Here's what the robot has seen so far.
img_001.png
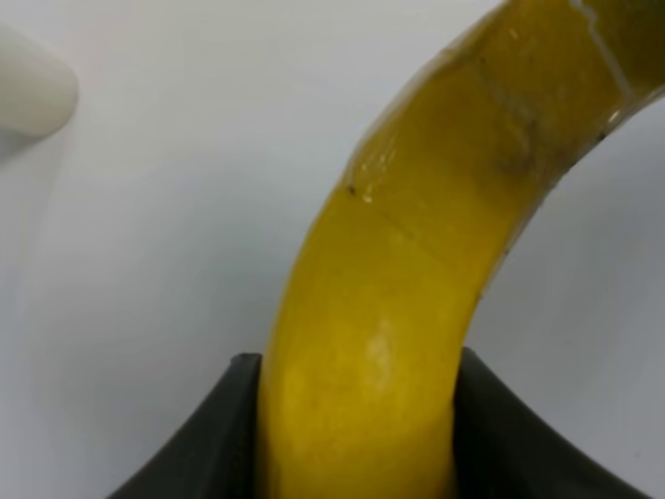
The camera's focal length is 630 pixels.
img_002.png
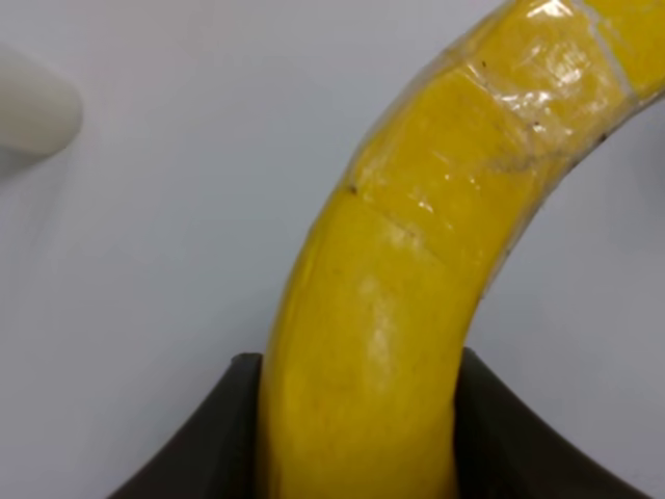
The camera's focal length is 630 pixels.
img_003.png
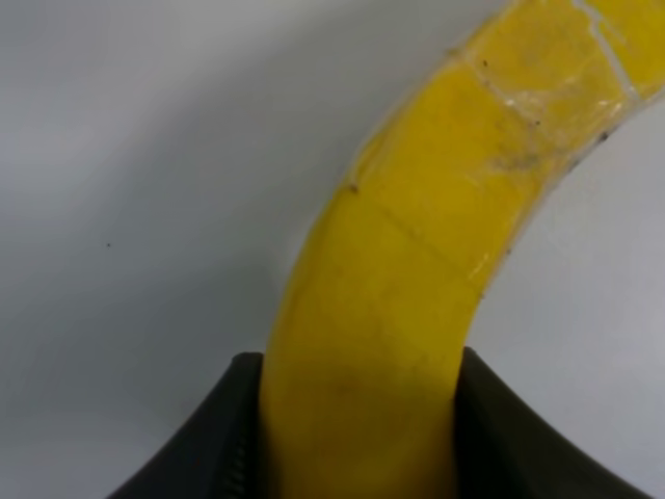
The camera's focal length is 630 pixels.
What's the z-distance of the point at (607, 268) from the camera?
0.160 meters
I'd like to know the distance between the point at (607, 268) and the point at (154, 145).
0.115 meters
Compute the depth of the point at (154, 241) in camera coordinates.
0.151 meters
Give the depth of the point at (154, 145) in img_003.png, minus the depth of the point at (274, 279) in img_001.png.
-0.178 meters
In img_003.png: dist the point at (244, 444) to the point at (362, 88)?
0.092 meters
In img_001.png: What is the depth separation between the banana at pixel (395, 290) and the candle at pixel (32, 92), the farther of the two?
0.219 meters
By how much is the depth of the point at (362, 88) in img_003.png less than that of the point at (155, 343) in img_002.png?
0.182 meters
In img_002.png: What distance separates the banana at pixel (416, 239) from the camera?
0.087 meters
